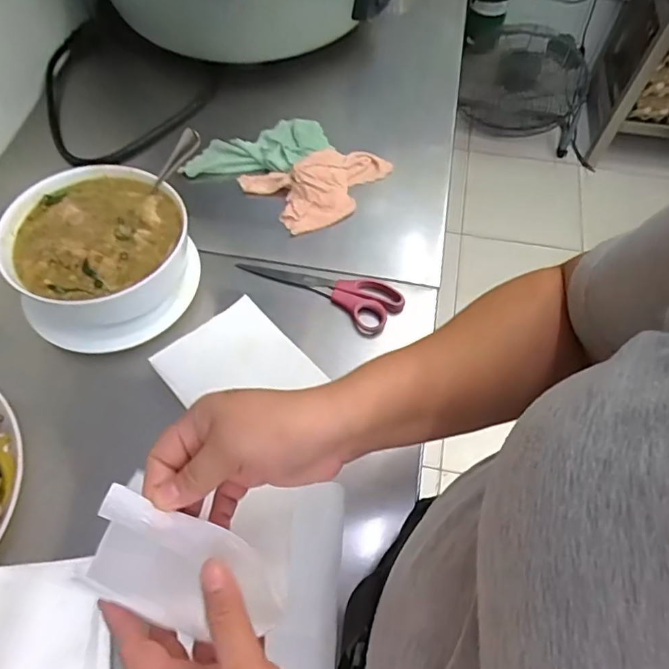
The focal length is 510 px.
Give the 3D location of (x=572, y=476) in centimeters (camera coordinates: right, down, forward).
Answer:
(8.4, 5.0, 18.0)

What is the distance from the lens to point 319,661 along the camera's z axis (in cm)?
41.2

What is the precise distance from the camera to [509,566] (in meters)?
0.19

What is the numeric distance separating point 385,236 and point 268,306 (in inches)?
6.61

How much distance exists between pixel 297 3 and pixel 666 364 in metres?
0.67

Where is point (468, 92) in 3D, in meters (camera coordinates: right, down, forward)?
(0.464, -0.842, 1.789)

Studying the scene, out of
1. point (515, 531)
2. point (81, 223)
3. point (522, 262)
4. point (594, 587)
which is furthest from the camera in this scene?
point (522, 262)

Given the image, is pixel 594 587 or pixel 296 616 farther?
pixel 296 616

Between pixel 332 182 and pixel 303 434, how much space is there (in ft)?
1.45

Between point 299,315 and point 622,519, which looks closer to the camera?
point 622,519

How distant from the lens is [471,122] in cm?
188.7

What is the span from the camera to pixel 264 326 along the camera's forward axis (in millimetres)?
569

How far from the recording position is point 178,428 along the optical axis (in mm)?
308

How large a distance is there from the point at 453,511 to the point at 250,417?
0.439ft

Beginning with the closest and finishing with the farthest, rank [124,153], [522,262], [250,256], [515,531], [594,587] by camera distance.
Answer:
[594,587] < [515,531] < [250,256] < [124,153] < [522,262]

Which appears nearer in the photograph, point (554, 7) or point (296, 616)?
point (296, 616)

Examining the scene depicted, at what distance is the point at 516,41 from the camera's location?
1568 millimetres

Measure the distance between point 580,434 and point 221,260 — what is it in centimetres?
49.9

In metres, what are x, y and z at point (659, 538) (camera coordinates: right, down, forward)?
(0.098, 0.061, 0.152)

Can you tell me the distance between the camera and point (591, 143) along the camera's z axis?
1810 millimetres

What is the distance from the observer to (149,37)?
745 mm

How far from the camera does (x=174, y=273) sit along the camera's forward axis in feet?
1.90

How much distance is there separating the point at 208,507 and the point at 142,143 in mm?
553
